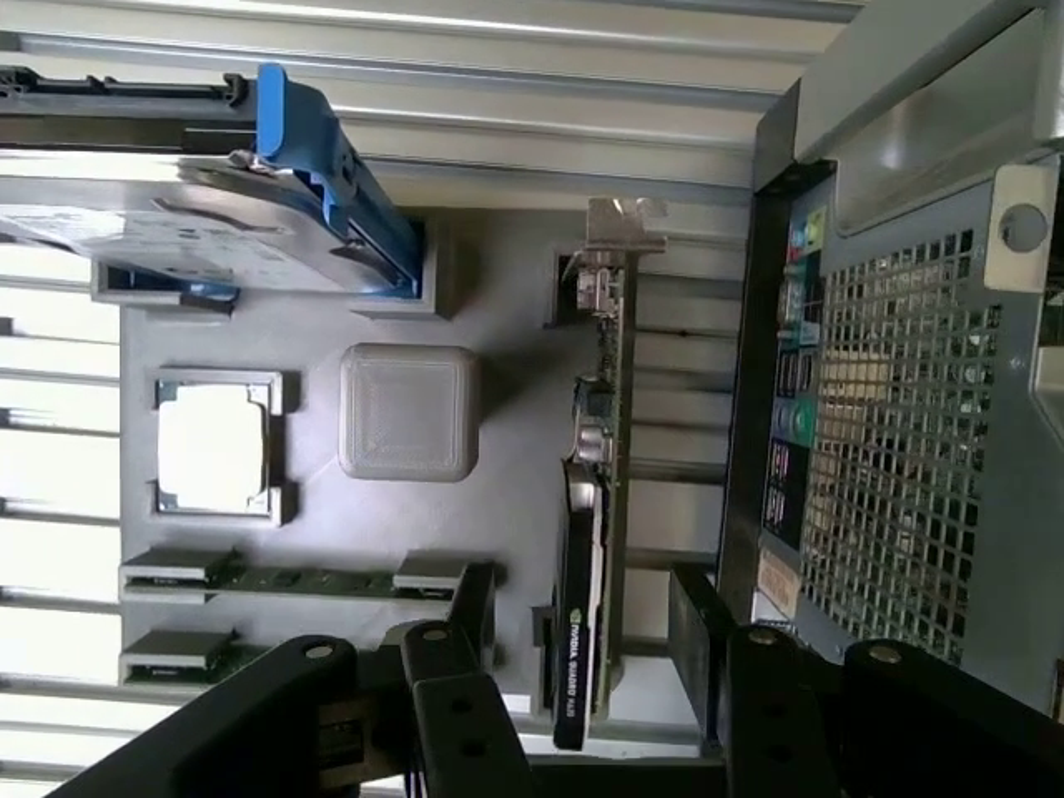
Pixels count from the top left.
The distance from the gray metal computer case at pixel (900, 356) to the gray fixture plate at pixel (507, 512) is 163 millimeters.
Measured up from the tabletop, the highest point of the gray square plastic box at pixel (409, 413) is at 145 millimeters.
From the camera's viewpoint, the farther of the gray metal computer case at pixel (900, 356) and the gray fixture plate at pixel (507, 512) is the gray fixture plate.
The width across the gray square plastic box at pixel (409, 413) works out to 29 millimeters.
